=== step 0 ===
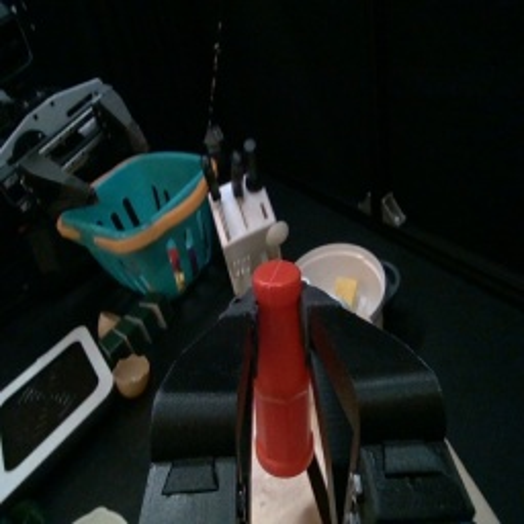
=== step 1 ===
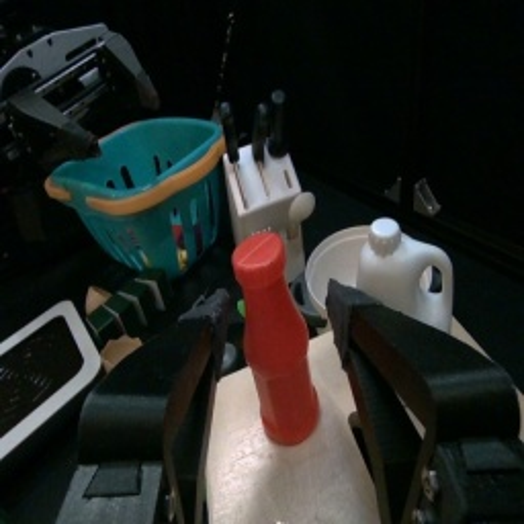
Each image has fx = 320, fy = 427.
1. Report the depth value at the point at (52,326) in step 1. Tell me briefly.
It's 40 cm away.
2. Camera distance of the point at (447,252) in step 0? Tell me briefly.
Approximately 39 cm.
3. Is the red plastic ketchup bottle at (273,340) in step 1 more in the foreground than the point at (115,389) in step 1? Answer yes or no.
No.
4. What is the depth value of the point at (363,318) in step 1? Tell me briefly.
11 cm from the camera.
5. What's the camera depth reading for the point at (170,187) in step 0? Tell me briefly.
Looks like 60 cm.
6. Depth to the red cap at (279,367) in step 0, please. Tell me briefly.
Estimated at 13 cm.
